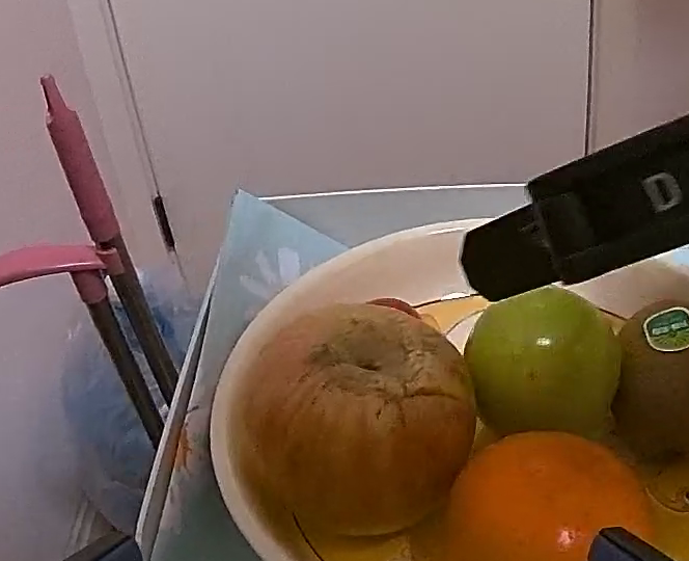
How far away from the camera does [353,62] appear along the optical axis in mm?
1214

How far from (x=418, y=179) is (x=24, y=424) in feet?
2.491

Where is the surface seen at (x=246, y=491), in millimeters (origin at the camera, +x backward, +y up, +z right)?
(-228, -64, -30)

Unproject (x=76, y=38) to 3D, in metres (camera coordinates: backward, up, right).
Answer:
(-1.189, 0.406, -0.441)

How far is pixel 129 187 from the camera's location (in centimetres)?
136.2

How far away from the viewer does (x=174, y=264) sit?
1.467 metres

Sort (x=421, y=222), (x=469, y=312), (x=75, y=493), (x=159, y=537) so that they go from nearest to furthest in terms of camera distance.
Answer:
(x=159, y=537)
(x=469, y=312)
(x=421, y=222)
(x=75, y=493)

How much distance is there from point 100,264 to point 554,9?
0.897 m

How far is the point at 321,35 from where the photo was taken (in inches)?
46.79

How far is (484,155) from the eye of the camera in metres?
1.299

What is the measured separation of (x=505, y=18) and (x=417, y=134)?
25.2 cm

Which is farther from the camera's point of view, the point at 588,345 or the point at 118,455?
the point at 118,455

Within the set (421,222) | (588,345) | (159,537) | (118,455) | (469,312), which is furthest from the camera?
(118,455)

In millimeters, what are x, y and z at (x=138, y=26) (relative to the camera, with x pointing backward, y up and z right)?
(-1188, 418, -334)

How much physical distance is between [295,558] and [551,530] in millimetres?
74

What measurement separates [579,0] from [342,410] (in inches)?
42.75

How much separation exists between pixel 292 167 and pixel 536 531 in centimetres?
118.9

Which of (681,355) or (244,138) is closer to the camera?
(681,355)

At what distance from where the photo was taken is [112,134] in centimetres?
129.9

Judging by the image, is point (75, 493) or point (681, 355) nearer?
point (681, 355)

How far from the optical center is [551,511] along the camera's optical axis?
18.7 cm

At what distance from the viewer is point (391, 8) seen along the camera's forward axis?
1.154m

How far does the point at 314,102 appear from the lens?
1.261 m
